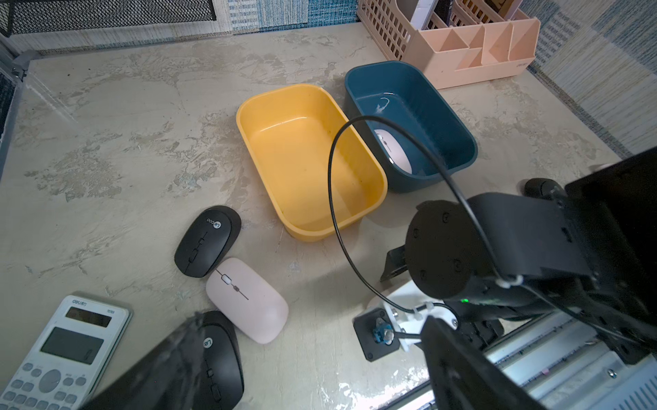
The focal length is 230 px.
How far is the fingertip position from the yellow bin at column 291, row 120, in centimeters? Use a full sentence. Right now, the yellow bin at column 291, row 120 is 38.8 cm from the gripper tips.
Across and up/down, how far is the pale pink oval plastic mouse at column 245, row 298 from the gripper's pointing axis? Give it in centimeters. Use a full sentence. To line the gripper up with the pale pink oval plastic mouse at column 245, row 298 in its own frame, it should move 9.0 cm to the left and 14.0 cm down.
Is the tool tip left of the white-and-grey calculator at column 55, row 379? Nope.
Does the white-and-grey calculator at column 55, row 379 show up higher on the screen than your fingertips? Nope.
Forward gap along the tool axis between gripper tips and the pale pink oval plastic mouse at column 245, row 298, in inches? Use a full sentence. Moving straight along its axis, the tool tip reaches the level of the pale pink oval plastic mouse at column 245, row 298 after 5.4 in.
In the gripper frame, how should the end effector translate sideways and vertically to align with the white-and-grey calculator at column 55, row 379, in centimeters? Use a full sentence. To center the white-and-grey calculator at column 55, row 379 on the tool axis, the gripper moves 26.7 cm to the left and 17.1 cm down.
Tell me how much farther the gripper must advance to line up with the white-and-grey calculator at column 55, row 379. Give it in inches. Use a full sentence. Moving straight along its axis, the tool tip reaches the level of the white-and-grey calculator at column 55, row 379 after 2.7 in.
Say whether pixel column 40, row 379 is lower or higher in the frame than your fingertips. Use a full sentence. Pixel column 40, row 379 is lower in the frame.
